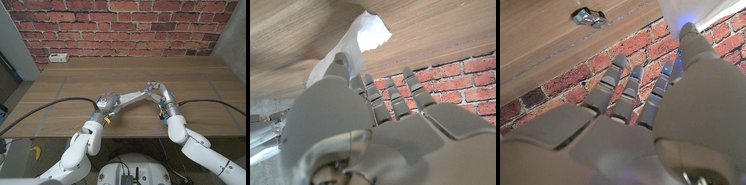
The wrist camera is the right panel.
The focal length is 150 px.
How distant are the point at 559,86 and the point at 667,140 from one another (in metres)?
0.69

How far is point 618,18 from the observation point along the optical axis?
38.1 cm

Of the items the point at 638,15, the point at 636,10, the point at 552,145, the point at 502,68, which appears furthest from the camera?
the point at 638,15

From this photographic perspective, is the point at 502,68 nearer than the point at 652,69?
Yes

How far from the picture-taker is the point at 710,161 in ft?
0.14

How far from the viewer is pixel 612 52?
653mm

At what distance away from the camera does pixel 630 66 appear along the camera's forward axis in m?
0.66

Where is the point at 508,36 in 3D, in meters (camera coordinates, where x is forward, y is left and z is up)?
(0.240, 0.151, 0.071)

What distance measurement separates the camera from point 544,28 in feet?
0.86

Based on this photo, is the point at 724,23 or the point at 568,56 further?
the point at 724,23

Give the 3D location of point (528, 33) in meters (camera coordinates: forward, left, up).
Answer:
(0.258, 0.136, 0.082)

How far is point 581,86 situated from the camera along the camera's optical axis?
68.1cm

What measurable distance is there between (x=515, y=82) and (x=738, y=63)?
0.89 meters

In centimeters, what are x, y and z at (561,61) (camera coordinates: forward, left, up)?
(49.7, 17.7, 8.6)

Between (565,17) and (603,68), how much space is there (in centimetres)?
40.7

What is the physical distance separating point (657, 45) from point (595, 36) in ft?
1.03

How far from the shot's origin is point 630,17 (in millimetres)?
420

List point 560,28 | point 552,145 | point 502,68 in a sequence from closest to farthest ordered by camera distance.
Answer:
point 552,145 → point 560,28 → point 502,68

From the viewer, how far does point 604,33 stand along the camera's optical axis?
1.418 ft

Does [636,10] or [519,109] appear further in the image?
[519,109]

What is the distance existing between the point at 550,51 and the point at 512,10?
180mm

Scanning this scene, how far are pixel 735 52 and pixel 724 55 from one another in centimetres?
6.5

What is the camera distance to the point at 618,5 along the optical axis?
1.007 feet
